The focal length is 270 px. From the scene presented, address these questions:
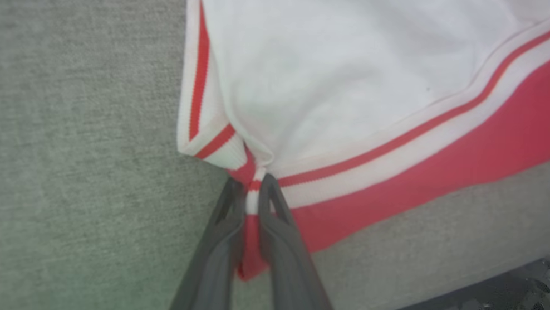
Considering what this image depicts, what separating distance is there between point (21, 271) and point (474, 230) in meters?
0.185

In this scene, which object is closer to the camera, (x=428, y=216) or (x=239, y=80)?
(x=239, y=80)

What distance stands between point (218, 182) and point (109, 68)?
5.1 centimetres

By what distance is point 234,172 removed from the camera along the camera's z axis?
0.301 ft

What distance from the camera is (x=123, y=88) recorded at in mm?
86

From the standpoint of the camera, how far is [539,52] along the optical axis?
121 mm

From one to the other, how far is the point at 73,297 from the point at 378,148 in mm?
123

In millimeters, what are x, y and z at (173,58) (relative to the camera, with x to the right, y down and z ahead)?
(-33, -32, 89)

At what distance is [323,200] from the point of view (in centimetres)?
10.3

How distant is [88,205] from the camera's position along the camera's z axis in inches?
3.42

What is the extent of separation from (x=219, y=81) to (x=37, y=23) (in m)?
0.059

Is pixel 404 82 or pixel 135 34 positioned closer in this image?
pixel 135 34

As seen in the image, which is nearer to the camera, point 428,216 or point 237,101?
point 237,101

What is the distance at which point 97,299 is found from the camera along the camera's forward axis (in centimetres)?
9.0

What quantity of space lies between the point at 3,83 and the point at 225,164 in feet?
0.241

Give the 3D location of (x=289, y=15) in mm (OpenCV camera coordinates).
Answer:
(5, -47, 94)

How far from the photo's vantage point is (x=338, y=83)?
99 millimetres

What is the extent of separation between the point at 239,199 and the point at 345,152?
44mm

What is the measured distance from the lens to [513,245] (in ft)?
0.449

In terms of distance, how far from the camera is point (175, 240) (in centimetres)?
9.4

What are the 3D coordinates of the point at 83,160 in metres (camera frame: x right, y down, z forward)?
(-0.062, 0.002, 0.085)
